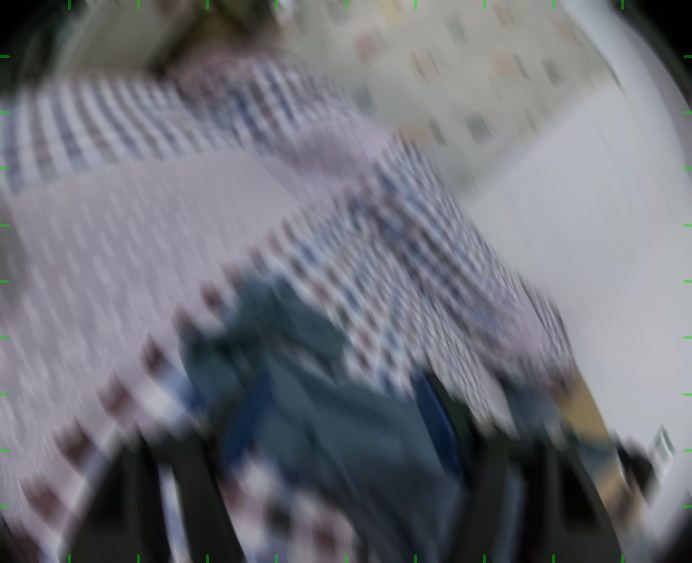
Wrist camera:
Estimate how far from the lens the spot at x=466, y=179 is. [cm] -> The camera is 97.2 cm from the spot at x=466, y=179.
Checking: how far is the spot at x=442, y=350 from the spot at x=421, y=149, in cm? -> ~83.8 cm
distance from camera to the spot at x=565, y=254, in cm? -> I'd say 100.6 cm.
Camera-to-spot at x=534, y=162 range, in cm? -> Around 84.2 cm.
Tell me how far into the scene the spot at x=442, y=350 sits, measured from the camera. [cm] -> Looks like 57.4 cm.
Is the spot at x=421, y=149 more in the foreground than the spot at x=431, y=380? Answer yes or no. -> no
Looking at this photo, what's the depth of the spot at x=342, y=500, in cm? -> Roughly 19.7 cm.
